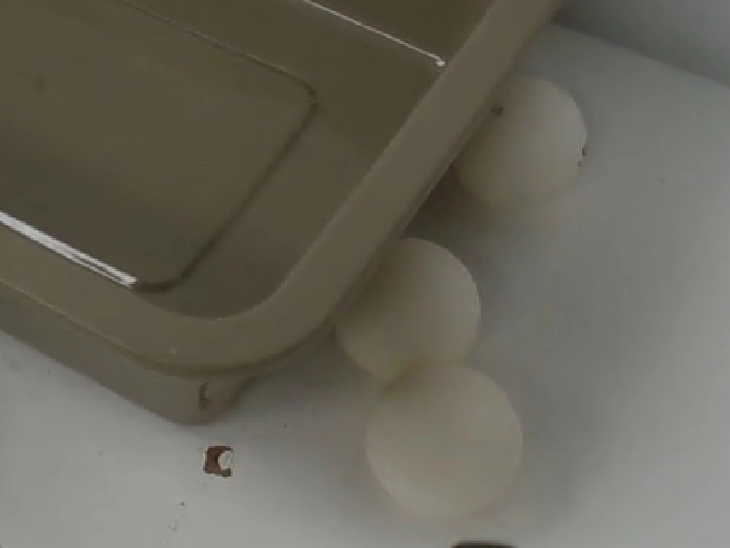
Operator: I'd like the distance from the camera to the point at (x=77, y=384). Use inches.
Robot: I'd say 16.7 inches.
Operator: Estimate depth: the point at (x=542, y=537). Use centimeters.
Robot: About 41.4 centimeters.
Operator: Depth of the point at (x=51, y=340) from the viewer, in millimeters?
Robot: The depth is 413 millimeters.
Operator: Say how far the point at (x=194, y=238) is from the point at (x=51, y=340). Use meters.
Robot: 0.064 meters or so.
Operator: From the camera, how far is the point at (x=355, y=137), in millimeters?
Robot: Somewhere near 488 millimeters.
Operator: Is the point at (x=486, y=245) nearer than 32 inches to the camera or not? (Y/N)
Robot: Y
